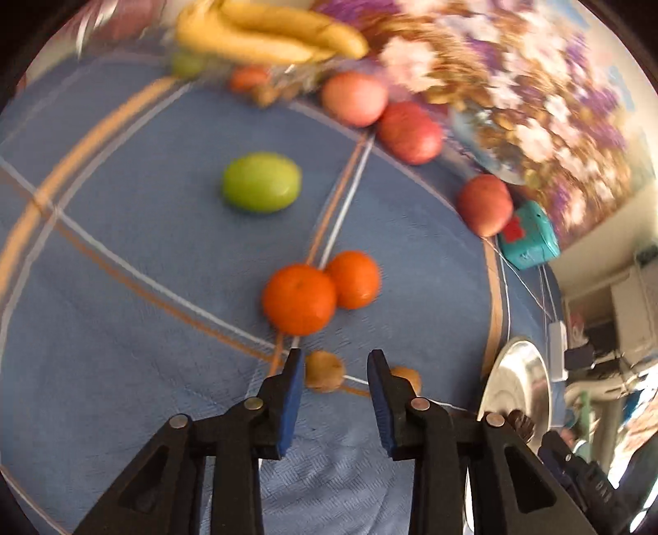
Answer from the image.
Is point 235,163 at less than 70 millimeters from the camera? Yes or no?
No
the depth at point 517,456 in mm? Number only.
45
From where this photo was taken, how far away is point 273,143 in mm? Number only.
185
